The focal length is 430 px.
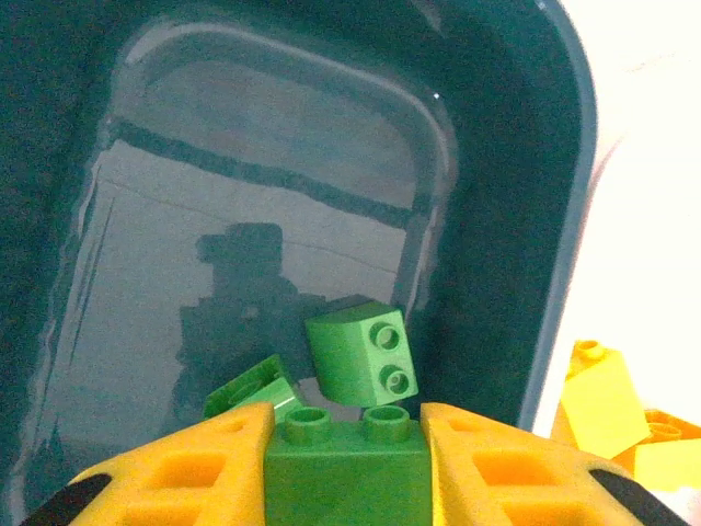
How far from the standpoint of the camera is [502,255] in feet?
0.480

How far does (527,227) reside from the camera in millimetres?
138

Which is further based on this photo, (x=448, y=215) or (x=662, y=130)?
(x=662, y=130)

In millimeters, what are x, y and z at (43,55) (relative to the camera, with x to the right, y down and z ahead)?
(-83, -57, 117)

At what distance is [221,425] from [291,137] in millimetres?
120

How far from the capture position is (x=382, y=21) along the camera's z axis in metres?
0.145

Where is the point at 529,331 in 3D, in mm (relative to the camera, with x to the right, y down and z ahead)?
(55, 20, 128)

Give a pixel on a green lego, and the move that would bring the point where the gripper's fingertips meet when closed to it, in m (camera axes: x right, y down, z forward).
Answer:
(345, 473), offset (-0.001, 0.003, -0.016)

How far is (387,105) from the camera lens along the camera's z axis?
17.4cm

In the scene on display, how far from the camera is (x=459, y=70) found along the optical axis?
0.497 ft

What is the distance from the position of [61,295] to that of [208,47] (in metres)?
0.104

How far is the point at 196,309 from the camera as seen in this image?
0.164m

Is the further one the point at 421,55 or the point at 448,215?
the point at 448,215

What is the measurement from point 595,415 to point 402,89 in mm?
150

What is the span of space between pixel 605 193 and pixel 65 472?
0.209 m

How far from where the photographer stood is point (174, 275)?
162 mm

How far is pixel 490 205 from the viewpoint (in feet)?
0.520

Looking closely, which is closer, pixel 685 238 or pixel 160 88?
pixel 160 88
